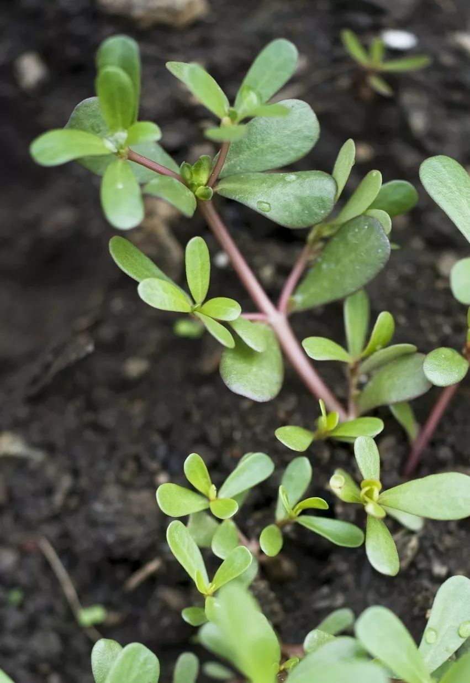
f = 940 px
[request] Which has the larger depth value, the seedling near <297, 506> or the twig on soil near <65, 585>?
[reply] The twig on soil sits farther back.
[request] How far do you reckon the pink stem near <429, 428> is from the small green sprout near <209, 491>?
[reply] Straight line: 5.8 cm.
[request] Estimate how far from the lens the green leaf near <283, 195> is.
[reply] It's about 19.6 cm away.
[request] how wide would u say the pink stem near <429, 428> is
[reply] 0.3 cm wide.
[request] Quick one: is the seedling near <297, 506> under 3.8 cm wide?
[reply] yes
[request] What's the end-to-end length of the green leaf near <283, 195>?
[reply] Somewhere around 2.5 cm.
